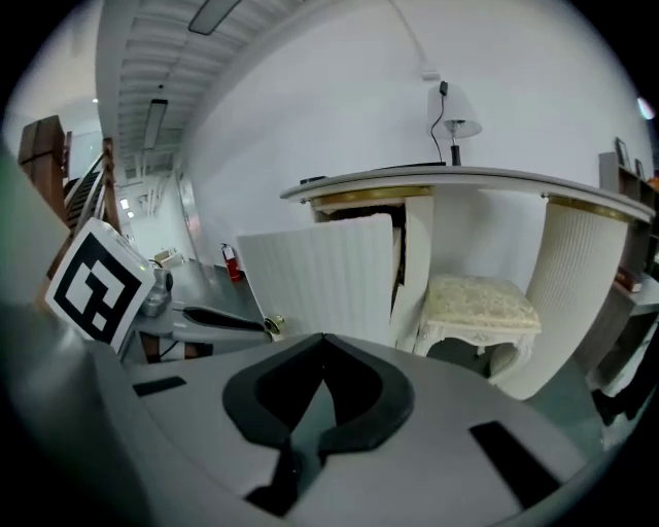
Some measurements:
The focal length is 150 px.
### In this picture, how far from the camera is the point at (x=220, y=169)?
1346 millimeters

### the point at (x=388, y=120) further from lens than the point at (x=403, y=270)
Yes

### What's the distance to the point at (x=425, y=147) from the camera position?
560 millimeters

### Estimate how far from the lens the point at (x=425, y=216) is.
351 millimeters

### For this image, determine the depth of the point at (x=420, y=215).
340 millimeters

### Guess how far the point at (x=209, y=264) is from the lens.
2464 millimeters

